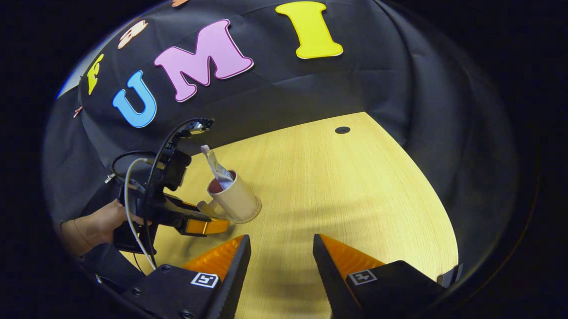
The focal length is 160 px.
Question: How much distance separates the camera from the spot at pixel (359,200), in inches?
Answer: 10.4 in

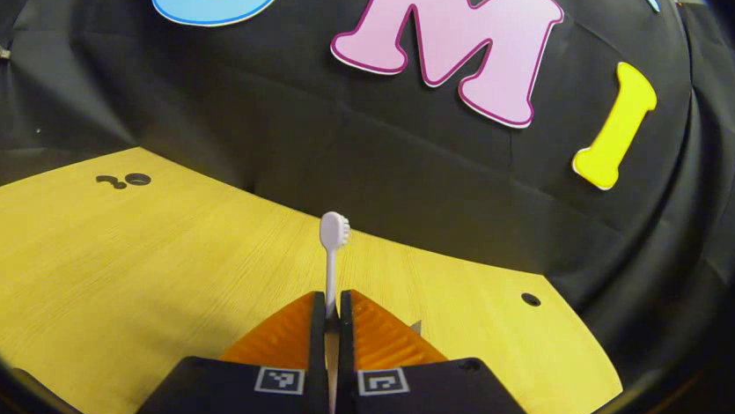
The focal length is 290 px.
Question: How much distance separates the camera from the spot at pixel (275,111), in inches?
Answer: 16.7 in

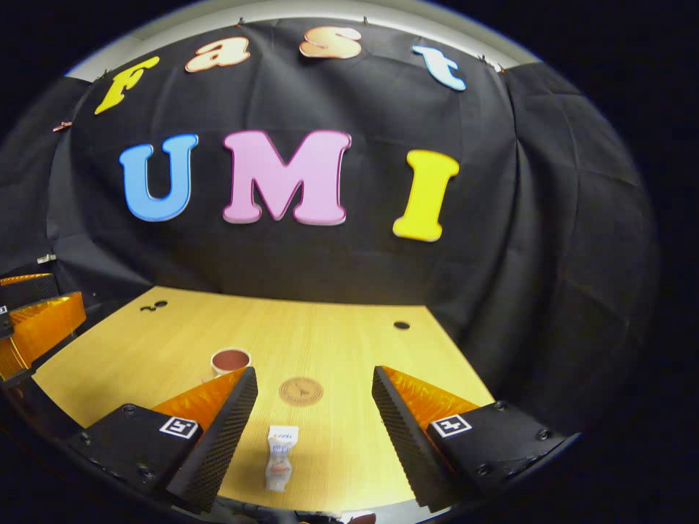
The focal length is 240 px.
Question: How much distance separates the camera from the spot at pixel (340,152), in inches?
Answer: 22.9 in

